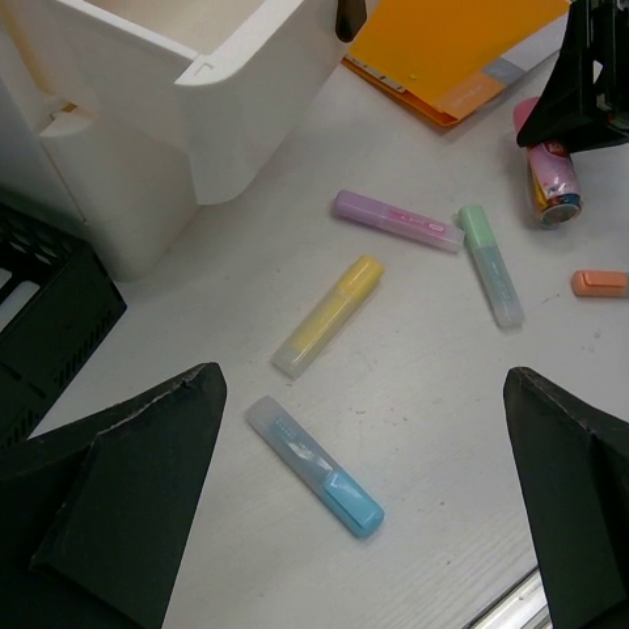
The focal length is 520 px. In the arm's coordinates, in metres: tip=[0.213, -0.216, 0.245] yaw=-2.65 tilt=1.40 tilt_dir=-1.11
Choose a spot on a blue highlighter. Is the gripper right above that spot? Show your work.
Blue highlighter: at (309, 461)
Where the gripper would land: (310, 508)
Error right in the image ≈ -0.003 m
Error up in the image ≈ 0.029 m
Image right, in the arm's axes = (cos(yaw), sin(yaw)) = (cos(-2.65), sin(-2.65)) = (-0.882, -0.472)
Image up, in the arm's axes = (-sin(yaw), cos(yaw)) = (0.472, -0.882)
Move = error right × image right + error up × image up = -0.003 × (-0.882, -0.472) + 0.029 × (0.472, -0.882) = (0.016, -0.024) m
Goal = tip + move = (0.213, -0.216) + (0.016, -0.024) = (0.229, -0.240) m
Distance to move = √(0.016² + (-0.024)²) = 0.029 m
Lined up (within 0.02 m)? 0.029 ≥ 0.02, so no
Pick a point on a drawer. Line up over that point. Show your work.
Drawer: at (214, 77)
Where the gripper would land: (310, 508)
Error right in the image ≈ -0.062 m
Error up in the image ≈ 0.125 m
Image right, in the arm's axes = (cos(yaw), sin(yaw)) = (cos(-2.65), sin(-2.65)) = (-0.882, -0.472)
Image up, in the arm's axes = (-sin(yaw), cos(yaw)) = (0.472, -0.882)
Move = error right × image right + error up × image up = -0.062 × (-0.882, -0.472) + 0.125 × (0.472, -0.882) = (0.114, -0.081) m
Goal = tip + move = (0.213, -0.216) + (0.114, -0.081) = (0.327, -0.297) m
Distance to move = √(0.114² + (-0.081)²) = 0.140 m
Lined up already (within 0.02 m)? 0.140 ≥ 0.02, so no
